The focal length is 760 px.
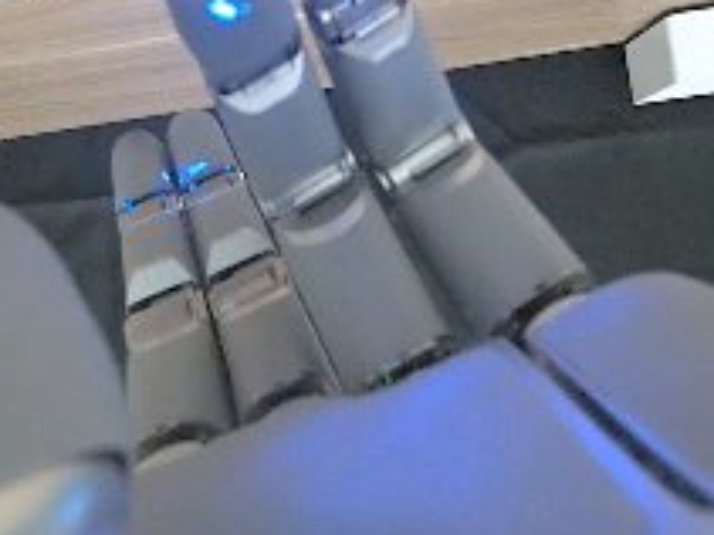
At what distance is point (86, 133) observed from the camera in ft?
1.826

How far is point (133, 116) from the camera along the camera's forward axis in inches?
21.13

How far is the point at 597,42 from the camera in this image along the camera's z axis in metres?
0.563

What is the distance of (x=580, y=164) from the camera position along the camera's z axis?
1.913 ft

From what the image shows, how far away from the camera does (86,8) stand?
0.338 meters

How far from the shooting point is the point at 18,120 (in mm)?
494

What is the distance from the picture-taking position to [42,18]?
1.117ft

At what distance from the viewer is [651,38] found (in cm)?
54.1
